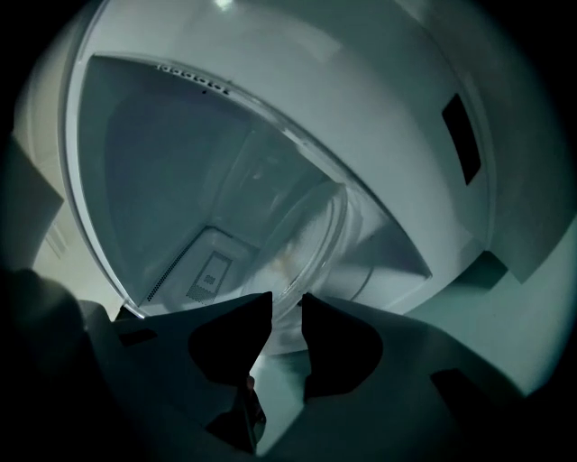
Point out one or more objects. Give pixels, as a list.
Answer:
- plate (311,231)

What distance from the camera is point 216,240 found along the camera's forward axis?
1.097ft

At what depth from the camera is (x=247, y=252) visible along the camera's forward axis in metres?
0.37

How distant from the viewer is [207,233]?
322 millimetres

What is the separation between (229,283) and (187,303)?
104mm

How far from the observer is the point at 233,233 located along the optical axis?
36.0cm

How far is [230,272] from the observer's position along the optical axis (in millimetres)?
312

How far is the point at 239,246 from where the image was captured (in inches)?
14.29

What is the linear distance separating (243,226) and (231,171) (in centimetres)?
14.4

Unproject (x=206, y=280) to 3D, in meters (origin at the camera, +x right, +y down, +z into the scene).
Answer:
(-0.180, 0.115, 0.263)

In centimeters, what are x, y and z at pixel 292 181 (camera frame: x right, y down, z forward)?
(0.8, -9.7, 27.8)

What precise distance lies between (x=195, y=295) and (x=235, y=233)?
0.19m

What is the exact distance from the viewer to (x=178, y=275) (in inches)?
8.60

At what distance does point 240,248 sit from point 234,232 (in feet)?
0.15

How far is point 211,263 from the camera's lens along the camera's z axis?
0.30 m
